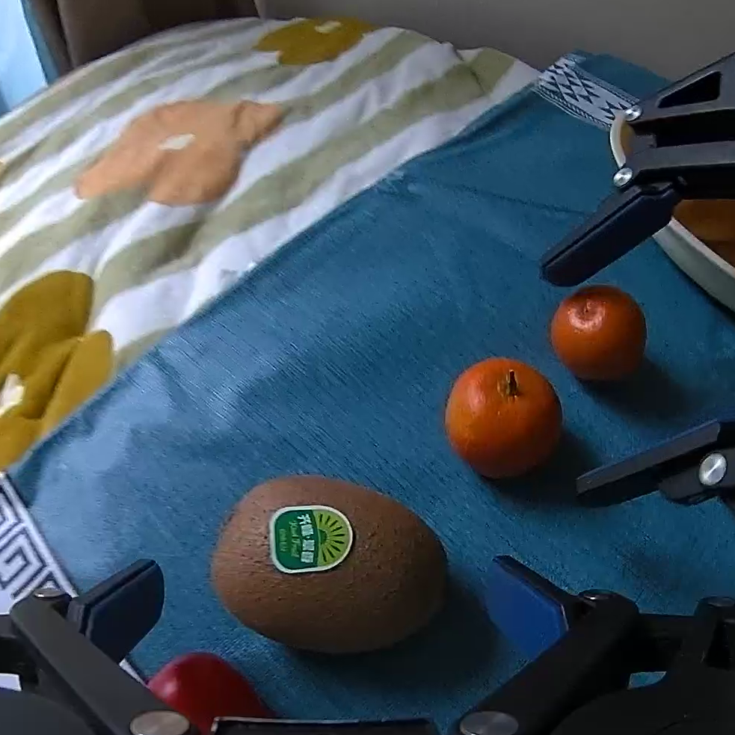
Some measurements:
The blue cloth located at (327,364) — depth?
214 mm
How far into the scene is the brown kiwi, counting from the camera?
133 mm
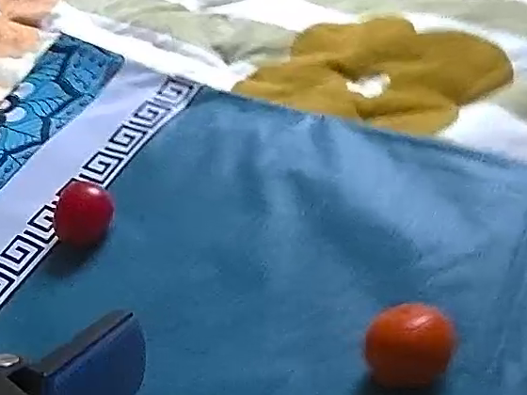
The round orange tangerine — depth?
268 mm
